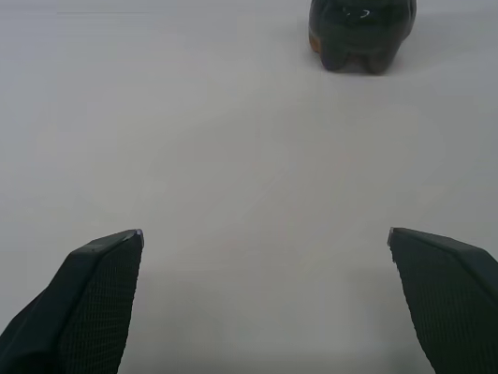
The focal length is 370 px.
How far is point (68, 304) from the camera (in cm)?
6.2
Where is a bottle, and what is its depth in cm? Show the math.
Pixel: (362, 20)
Edge pixels: (309, 28), (411, 28)
Apparent size = 411 - 309 = 102 px
Real size ~ 5.0 cm
Depth = focal length * real size / apparent size = 370 * 5.0 / 102 = 18.1 cm
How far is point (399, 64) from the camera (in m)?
0.214
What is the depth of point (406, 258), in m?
0.092
